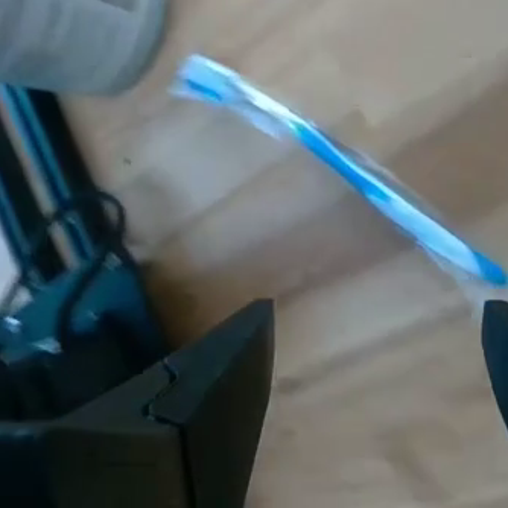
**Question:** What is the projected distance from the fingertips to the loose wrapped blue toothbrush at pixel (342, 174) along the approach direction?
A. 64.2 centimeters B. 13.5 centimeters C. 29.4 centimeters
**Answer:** B

